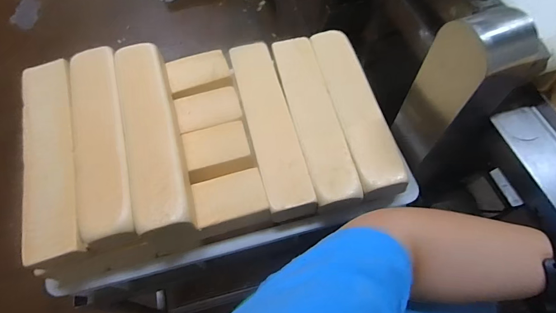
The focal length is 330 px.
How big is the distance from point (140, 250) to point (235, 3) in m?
1.664

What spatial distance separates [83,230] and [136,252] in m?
0.106

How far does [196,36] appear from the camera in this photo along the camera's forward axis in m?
1.799

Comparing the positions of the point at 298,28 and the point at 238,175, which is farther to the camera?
the point at 298,28

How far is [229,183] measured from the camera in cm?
54.4

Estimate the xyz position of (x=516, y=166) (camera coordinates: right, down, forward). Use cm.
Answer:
(36.8, 1.6, 51.0)

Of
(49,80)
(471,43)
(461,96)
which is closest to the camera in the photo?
(471,43)

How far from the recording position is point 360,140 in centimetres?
57.0

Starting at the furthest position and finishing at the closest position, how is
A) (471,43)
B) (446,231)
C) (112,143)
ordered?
(112,143)
(471,43)
(446,231)

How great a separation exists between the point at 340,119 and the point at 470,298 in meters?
0.349

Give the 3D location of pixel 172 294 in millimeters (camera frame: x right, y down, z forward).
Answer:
(-341, 445, 1063)

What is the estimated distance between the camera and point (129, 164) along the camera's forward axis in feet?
1.648

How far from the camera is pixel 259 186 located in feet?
1.760

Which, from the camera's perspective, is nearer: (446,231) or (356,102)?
(446,231)

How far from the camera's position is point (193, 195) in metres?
0.531

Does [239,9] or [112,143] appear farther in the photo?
[239,9]

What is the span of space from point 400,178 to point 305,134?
6.77 inches

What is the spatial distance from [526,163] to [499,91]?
114 mm

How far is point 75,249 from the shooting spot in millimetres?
452

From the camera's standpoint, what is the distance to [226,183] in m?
0.544

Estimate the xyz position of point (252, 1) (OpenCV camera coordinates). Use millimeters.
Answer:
(-145, -884, 1884)

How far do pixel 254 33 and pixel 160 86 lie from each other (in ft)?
4.198

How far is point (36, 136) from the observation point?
0.524 m
